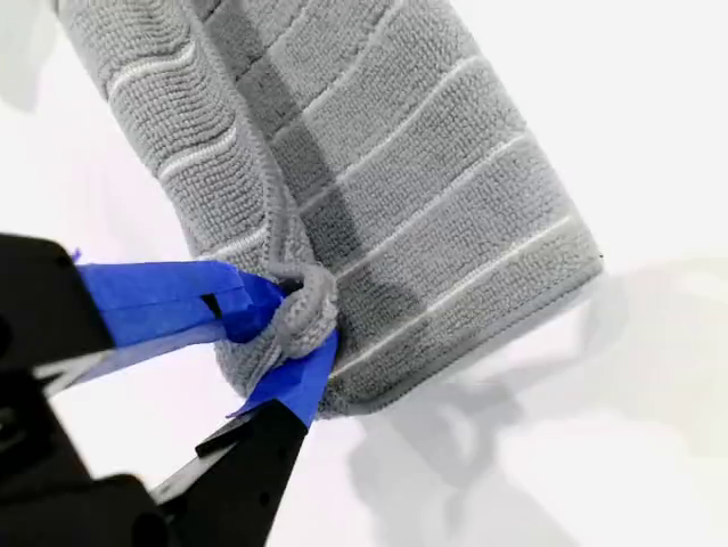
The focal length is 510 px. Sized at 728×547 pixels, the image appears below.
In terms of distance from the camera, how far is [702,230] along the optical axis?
14.5 cm

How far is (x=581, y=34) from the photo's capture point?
0.144m

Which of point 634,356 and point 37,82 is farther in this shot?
point 37,82

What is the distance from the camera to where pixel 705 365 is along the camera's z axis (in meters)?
0.153

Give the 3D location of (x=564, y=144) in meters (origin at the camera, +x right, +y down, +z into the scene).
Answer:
(0.060, -0.039, 0.155)

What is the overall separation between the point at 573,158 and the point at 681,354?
67 millimetres

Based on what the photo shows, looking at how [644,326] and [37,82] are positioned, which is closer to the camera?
[644,326]

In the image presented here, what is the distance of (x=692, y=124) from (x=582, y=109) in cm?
2.8

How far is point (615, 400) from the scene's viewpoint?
0.163 m

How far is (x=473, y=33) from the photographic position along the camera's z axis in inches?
6.14

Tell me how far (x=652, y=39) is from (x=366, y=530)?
0.632 ft

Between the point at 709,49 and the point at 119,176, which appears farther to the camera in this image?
the point at 119,176

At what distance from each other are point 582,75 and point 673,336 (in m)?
0.082

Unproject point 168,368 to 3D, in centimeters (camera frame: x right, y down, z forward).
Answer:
(-9.2, 4.5, 24.3)

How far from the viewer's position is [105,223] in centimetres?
24.4

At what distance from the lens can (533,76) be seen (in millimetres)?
153

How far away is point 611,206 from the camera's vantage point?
6.04 inches

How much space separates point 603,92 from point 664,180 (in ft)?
0.099

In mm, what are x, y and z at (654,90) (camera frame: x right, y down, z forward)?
(79, -50, 140)

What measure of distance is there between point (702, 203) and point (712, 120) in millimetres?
22

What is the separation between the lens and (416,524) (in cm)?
19.3
